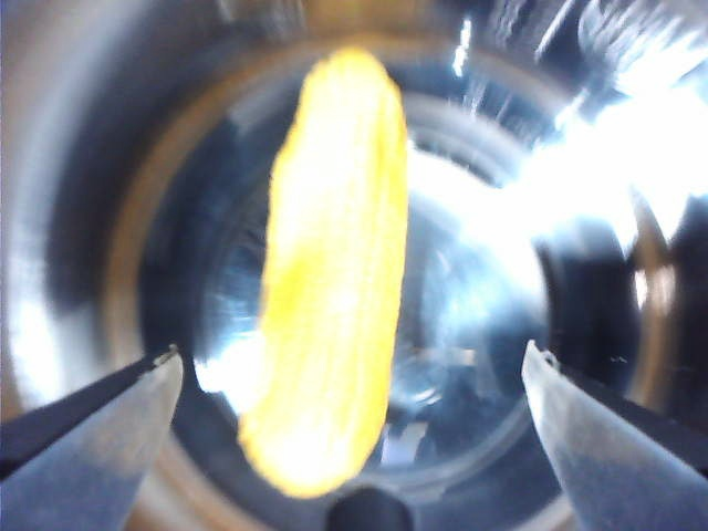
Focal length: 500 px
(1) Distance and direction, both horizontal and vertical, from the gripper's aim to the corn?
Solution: 1.1 centimeters to the left, 1.5 centimeters up
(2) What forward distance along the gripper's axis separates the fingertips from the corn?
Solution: around 3.7 centimeters
